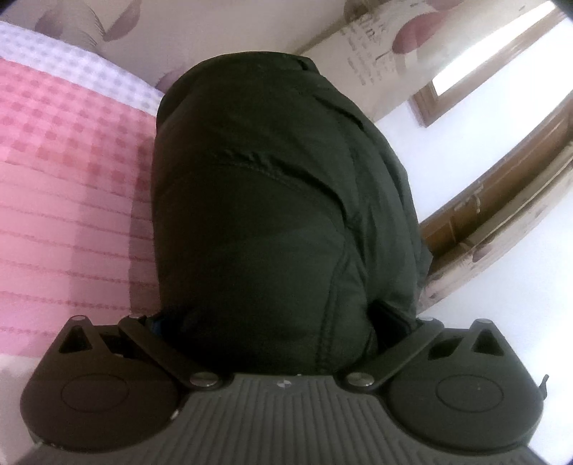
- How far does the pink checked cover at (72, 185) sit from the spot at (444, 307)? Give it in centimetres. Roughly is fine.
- About 184 centimetres.
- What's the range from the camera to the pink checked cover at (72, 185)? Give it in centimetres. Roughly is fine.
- About 15 centimetres.
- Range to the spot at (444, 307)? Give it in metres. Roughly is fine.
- About 1.46 metres.
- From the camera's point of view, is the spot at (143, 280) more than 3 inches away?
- Yes.
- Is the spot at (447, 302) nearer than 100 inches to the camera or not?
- Yes.
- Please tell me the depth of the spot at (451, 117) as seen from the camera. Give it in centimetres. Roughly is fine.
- About 56 centimetres.
